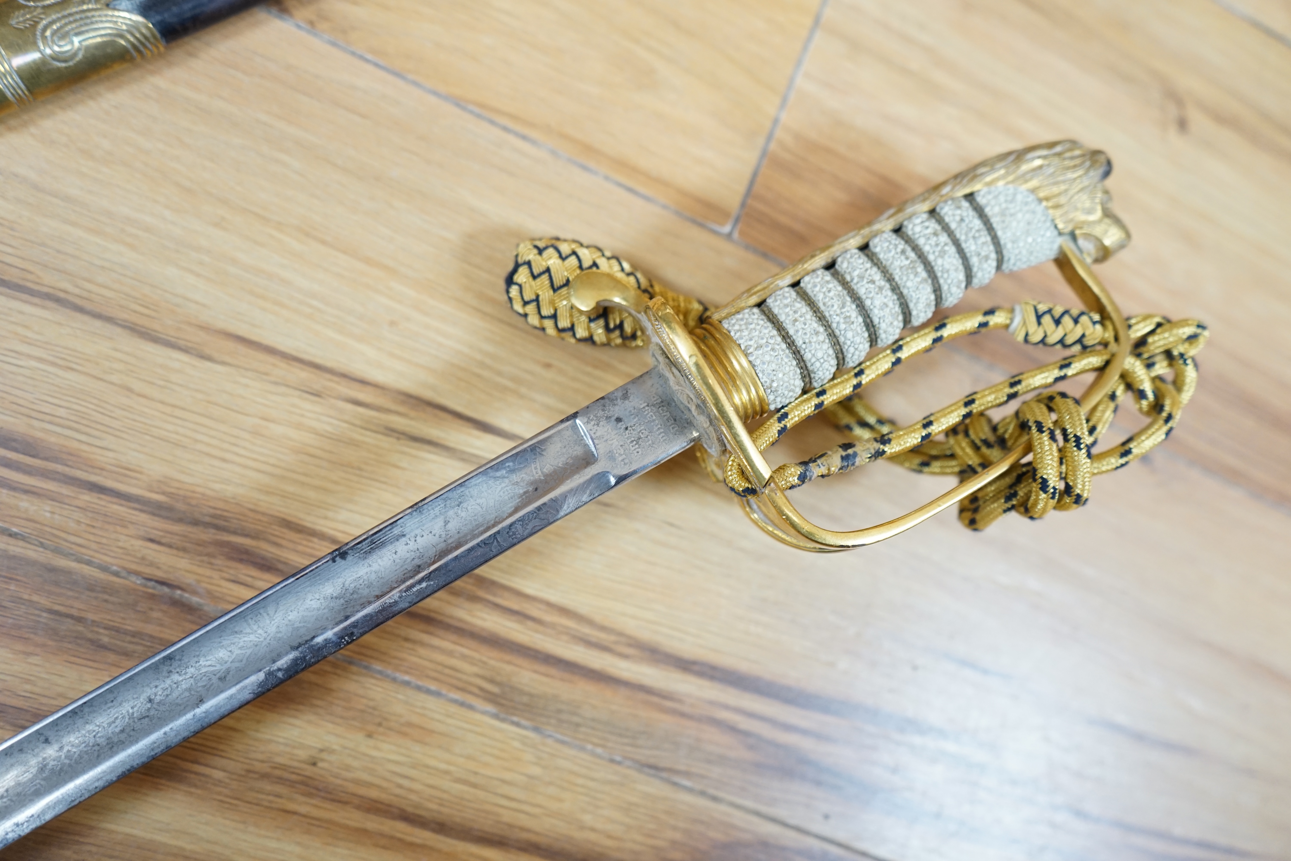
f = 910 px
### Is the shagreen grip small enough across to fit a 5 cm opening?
Yes

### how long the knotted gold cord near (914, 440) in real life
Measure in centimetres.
20.2

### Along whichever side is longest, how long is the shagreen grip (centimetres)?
9.6

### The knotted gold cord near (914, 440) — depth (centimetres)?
26.6

